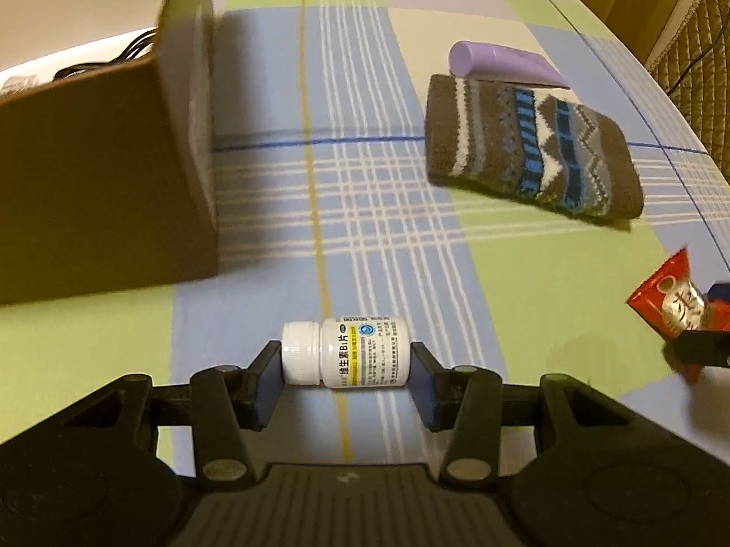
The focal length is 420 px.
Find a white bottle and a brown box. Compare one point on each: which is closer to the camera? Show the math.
White bottle: pixel (350, 352), depth ≈ 14.1 cm
Brown box: pixel (76, 185), depth ≈ 11.2 cm
Compare the depths: 11.2 < 14.1
Answer: brown box
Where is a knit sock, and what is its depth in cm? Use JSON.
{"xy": [508, 140], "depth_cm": 21.9}
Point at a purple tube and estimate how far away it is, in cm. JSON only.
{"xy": [486, 62], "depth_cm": 25.8}
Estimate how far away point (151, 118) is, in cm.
10.1
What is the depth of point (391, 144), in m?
0.24
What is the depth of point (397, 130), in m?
0.24
